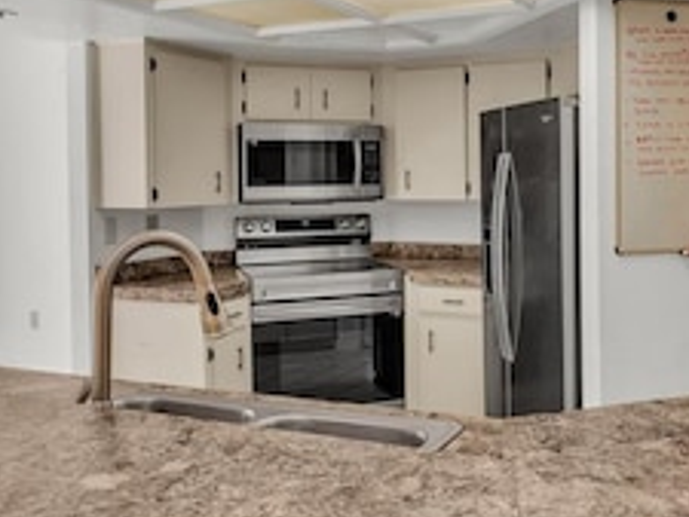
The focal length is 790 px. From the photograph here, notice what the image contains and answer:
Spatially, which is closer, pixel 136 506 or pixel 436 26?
pixel 136 506

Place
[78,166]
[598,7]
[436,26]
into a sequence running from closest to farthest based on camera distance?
1. [598,7]
2. [436,26]
3. [78,166]

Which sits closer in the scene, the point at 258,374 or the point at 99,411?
the point at 99,411

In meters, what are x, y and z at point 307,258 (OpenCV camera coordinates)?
(-0.17, -0.02, 4.62)

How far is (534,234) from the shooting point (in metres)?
3.23

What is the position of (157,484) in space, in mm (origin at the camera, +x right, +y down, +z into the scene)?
(-204, 255, 988)

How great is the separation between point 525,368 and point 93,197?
87.7 inches

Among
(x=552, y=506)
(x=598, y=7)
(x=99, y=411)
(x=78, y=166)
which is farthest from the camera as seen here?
(x=78, y=166)

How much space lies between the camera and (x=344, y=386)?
4.24 m

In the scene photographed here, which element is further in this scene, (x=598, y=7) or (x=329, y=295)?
(x=329, y=295)

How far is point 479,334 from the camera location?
155 inches

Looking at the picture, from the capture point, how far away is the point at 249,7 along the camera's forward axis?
11.3 feet

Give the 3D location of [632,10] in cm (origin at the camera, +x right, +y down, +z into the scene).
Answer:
(105, -91, 270)

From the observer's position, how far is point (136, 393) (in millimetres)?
1645

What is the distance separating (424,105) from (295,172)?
0.80m

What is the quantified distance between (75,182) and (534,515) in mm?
3562

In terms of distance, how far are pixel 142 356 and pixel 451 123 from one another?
6.36 feet

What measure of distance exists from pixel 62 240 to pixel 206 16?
134cm

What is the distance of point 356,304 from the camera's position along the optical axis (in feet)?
14.0

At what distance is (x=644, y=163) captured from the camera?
109 inches

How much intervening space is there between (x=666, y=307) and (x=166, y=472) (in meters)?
2.32

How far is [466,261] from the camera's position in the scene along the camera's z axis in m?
4.59

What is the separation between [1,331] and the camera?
430cm
